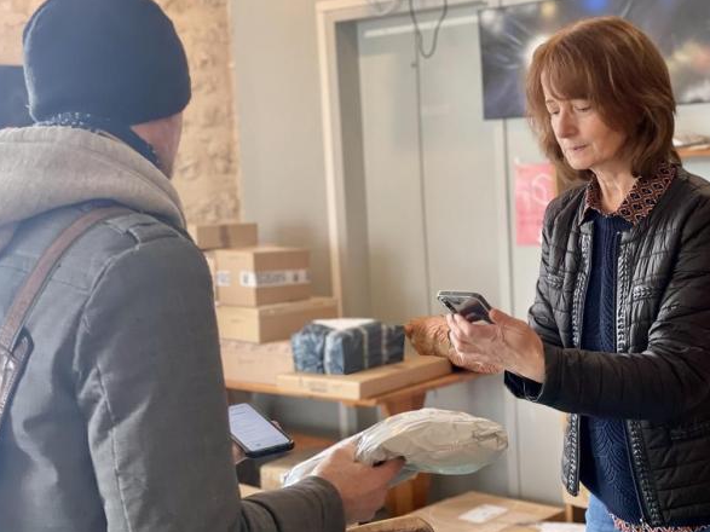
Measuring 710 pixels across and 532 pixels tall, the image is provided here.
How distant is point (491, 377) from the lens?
443 cm

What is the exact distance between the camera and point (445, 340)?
2134 millimetres

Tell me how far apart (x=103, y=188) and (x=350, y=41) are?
3.73m

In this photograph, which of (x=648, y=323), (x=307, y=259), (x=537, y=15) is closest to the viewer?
(x=648, y=323)

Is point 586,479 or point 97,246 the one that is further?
point 586,479

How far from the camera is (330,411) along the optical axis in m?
4.92

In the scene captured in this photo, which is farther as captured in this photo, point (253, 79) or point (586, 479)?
point (253, 79)

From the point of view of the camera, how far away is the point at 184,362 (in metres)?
1.12

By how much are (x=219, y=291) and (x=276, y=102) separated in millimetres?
984

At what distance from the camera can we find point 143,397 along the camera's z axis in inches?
43.1

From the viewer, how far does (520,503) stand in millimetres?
4175

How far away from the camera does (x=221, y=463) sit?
1.15m

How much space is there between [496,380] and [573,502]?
0.70 m

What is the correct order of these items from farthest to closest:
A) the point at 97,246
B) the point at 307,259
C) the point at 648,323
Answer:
the point at 307,259, the point at 648,323, the point at 97,246

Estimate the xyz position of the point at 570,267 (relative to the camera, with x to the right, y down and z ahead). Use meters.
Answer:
(0.40, 0.00, 1.96)

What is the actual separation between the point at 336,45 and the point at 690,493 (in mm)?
3311

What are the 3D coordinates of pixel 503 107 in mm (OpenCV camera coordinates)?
(574, -613, 4105)

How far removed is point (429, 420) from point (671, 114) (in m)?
0.71

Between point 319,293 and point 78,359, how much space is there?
12.6 ft

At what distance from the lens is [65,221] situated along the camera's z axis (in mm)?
1165

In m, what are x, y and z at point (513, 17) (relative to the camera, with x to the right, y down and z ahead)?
(0.60, -0.94, 4.02)

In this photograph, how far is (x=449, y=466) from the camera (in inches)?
66.3

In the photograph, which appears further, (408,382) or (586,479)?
(408,382)
